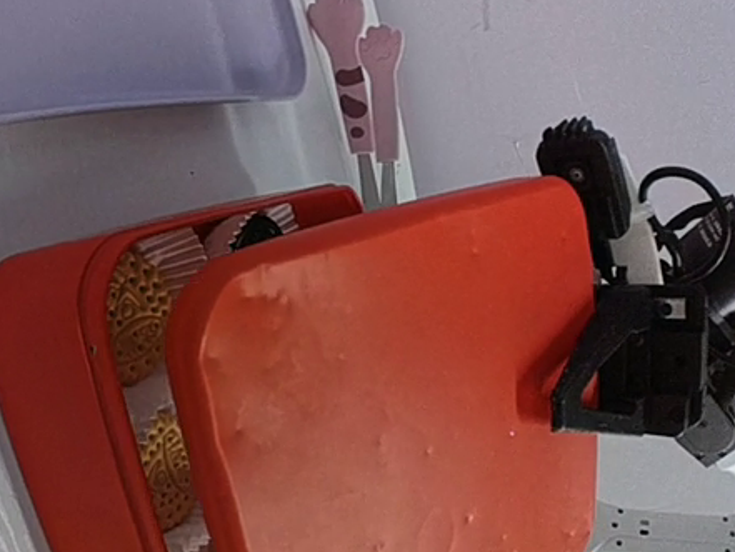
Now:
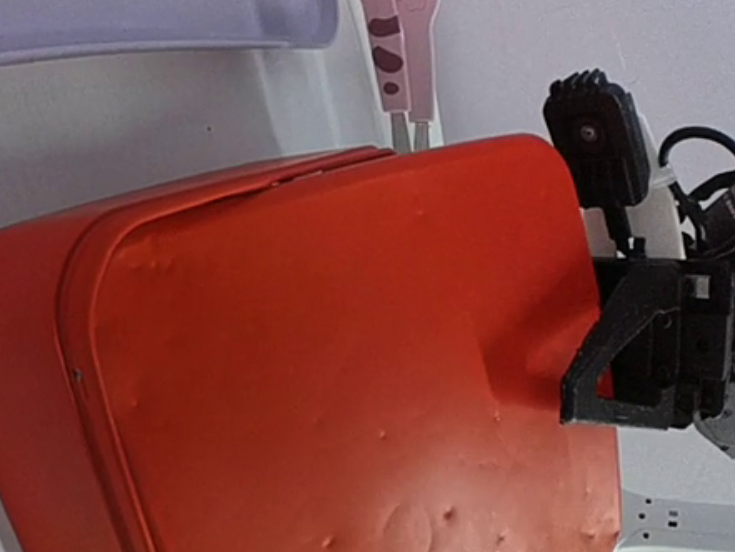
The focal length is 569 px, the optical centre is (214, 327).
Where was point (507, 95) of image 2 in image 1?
[471, 134]
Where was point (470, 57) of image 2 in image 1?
[436, 99]
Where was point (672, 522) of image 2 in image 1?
[643, 531]
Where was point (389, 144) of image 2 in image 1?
[356, 182]
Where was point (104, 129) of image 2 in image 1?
[105, 174]
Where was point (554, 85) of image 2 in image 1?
moved
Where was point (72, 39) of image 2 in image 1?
[79, 99]
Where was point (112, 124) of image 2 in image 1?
[112, 170]
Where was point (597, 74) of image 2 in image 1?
moved
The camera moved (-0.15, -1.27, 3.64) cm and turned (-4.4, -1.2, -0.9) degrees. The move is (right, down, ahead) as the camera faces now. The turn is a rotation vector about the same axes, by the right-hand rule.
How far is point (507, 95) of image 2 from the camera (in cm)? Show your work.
Same point in image 1: (471, 134)
Lens distortion: too large to triangulate
Estimated depth ≈ 47.0 cm
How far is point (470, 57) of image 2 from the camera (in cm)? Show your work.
Same point in image 1: (436, 99)
Lens distortion: too large to triangulate
Estimated depth ≈ 47.3 cm
